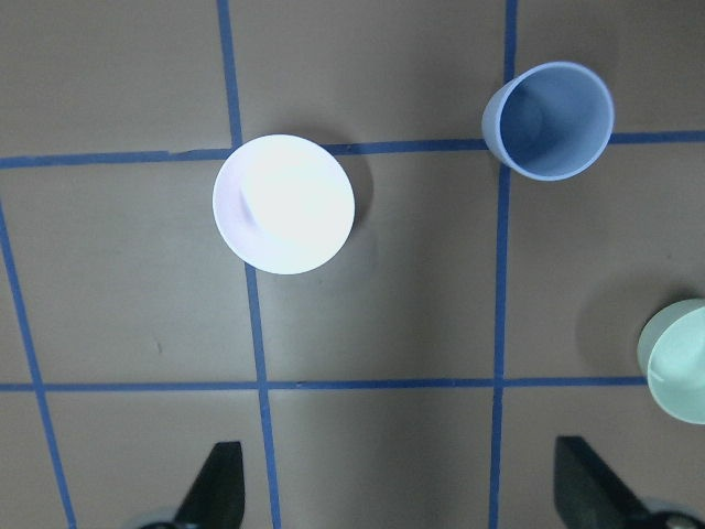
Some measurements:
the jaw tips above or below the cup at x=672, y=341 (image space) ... below
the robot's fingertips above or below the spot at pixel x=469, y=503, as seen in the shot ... above
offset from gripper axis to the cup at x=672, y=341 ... right by 28.8 centimetres and down by 5.0 centimetres
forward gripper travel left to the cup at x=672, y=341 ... 32.5 centimetres
